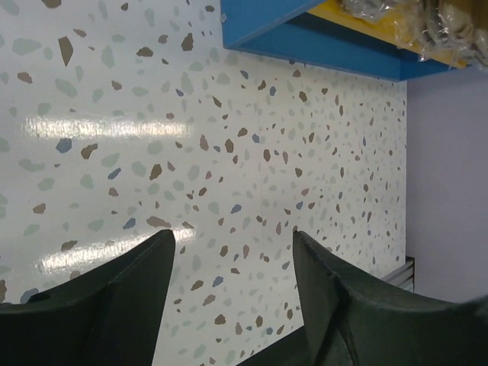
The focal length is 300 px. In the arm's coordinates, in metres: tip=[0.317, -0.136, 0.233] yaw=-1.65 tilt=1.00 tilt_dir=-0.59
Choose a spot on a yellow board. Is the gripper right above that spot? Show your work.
Yellow board: pixel (385, 24)
Where the gripper would land: (115, 204)
Gap right in the picture ≈ 0.245 m
Gap up in the picture ≈ 0.206 m
Picture right, in the arm's axes = (cos(yaw), sin(yaw)) = (cos(-1.65), sin(-1.65)) = (-0.079, -0.997)
Picture up, in the arm's axes = (-sin(yaw), cos(yaw)) = (0.997, -0.079)
Move = gap right × picture right + gap up × picture up = 0.245 × (-0.079, -0.997) + 0.206 × (0.997, -0.079) = (0.186, -0.261) m
Target = tip + move = (0.317, -0.136) + (0.186, -0.261) = (0.503, -0.397) m
Length of the move = √(0.186² + (-0.261)²) = 0.320 m
Lined up (within 0.02 m)? 0.320 ≥ 0.02, so no
